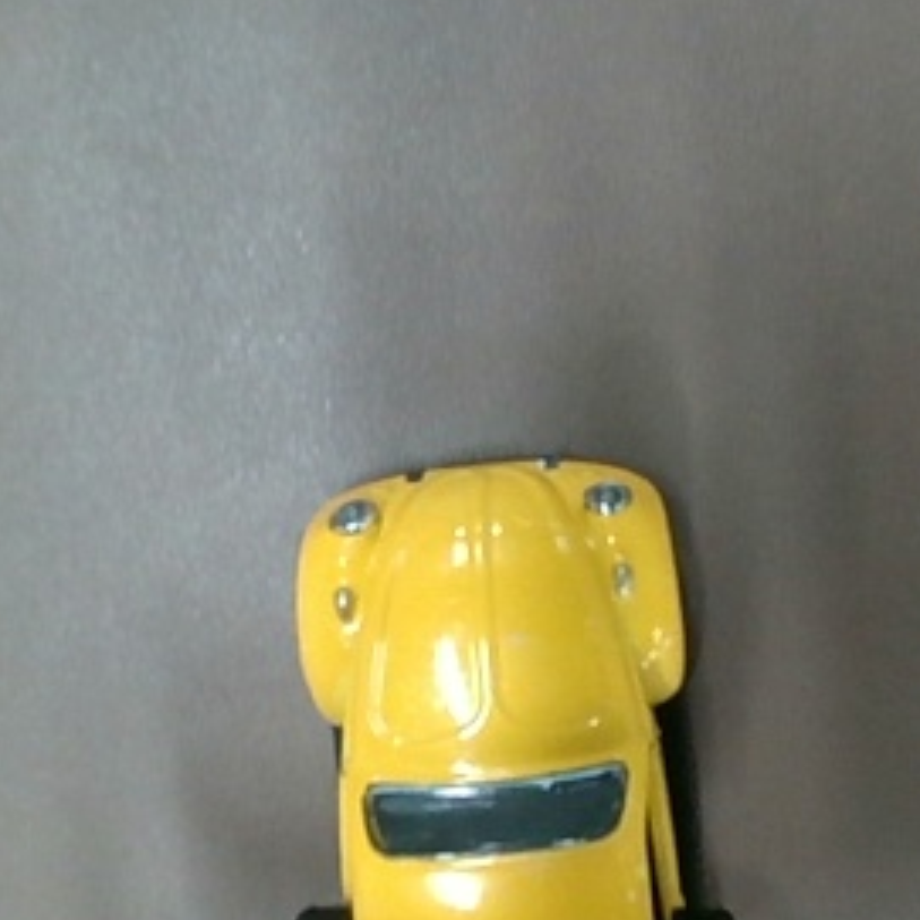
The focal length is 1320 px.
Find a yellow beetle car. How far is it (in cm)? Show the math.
Position in the image: (490, 605)
Opposite edges: (344, 870), (677, 870)
Size in the image = 677 - 344 = 333 px
Actual size ~ 4.0 cm
Depth = focal length * actual size / size in the image = 1320 * 4.0 / 333 = 15.9 cm
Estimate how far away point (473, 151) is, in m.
0.172
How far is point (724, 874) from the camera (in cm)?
18.0
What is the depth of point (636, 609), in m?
0.159
